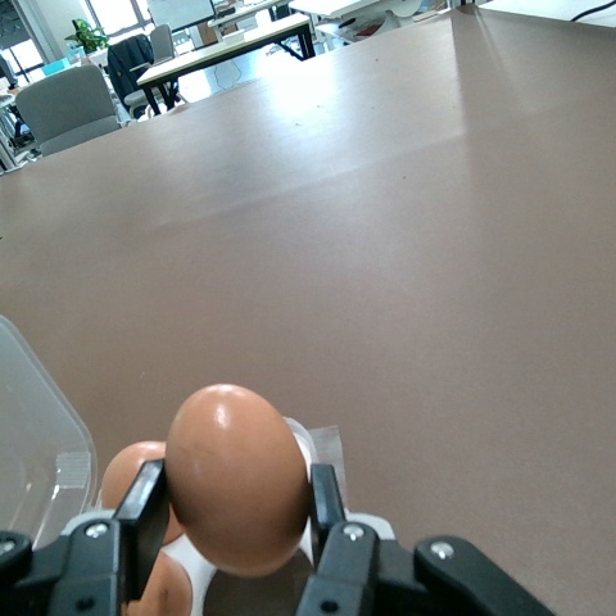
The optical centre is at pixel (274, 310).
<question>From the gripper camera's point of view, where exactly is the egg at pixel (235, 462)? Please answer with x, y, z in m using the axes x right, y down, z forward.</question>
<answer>(-0.011, 0.045, 0.145)</answer>
